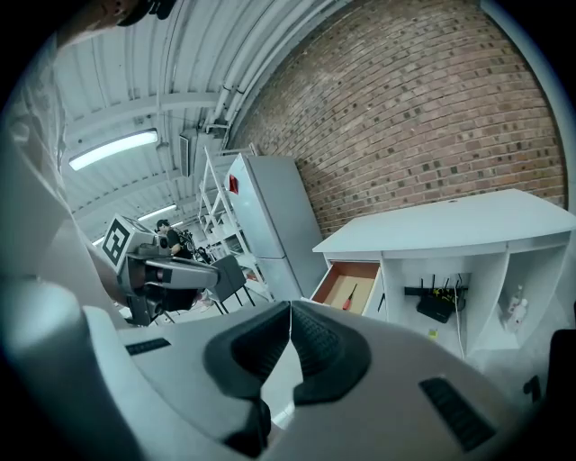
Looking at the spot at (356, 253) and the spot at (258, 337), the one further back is the spot at (356, 253).
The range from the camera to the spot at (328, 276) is 0.75 m.
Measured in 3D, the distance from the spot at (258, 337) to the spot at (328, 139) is 1.30 m.
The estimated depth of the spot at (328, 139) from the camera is 0.99 m.
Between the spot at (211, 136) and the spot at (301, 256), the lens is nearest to the spot at (301, 256).
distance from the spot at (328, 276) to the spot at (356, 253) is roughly 0.23 m
